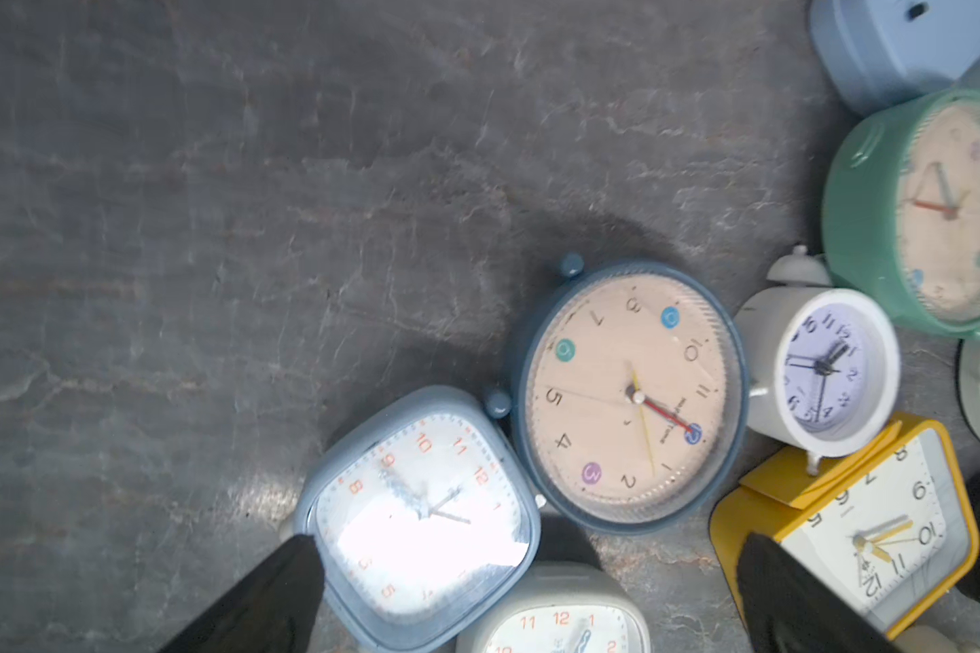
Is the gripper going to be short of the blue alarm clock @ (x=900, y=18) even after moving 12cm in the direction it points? Yes.
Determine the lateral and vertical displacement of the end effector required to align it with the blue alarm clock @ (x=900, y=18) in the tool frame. 20.7cm right, then 10.2cm up.
